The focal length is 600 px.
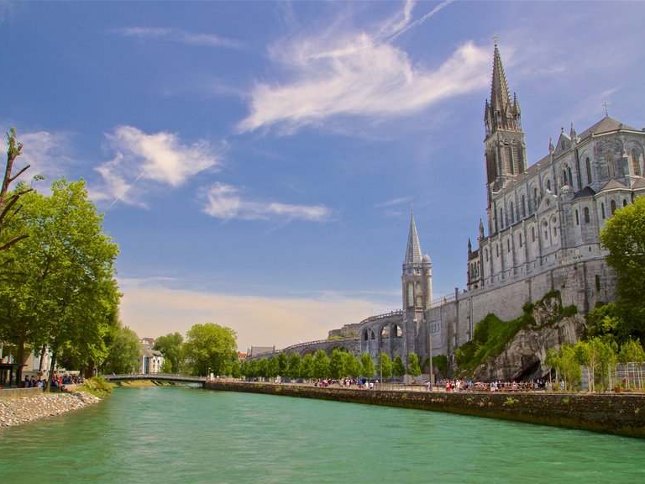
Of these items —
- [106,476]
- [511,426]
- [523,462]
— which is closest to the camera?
[106,476]

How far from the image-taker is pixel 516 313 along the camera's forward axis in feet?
178

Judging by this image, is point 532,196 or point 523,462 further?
point 532,196

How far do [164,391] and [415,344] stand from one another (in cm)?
3248

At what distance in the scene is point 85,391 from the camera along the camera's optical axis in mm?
42063

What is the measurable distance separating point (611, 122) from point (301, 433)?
47.3 metres

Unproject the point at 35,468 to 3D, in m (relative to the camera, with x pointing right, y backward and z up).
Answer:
(-7.06, -14.71, -5.57)

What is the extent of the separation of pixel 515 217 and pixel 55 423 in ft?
187

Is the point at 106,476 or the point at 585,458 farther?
the point at 585,458

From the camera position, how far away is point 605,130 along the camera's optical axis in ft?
185

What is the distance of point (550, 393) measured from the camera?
2782 centimetres

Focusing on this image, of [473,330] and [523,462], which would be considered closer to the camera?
[523,462]

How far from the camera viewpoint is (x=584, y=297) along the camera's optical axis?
148 ft

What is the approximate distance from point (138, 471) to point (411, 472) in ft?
22.7

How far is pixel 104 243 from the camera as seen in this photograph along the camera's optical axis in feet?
105

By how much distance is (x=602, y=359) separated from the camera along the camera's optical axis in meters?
29.1

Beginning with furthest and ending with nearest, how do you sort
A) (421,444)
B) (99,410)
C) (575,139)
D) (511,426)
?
(575,139) → (99,410) → (511,426) → (421,444)

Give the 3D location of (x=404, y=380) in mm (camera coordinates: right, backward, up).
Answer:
(9758, -71430, -16463)

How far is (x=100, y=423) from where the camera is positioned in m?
26.7

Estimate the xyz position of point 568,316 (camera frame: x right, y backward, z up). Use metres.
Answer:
(18.59, -45.45, -5.63)

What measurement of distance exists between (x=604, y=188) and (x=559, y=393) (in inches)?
1213

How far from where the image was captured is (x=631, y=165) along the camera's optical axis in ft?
176

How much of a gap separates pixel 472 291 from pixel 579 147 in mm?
17785
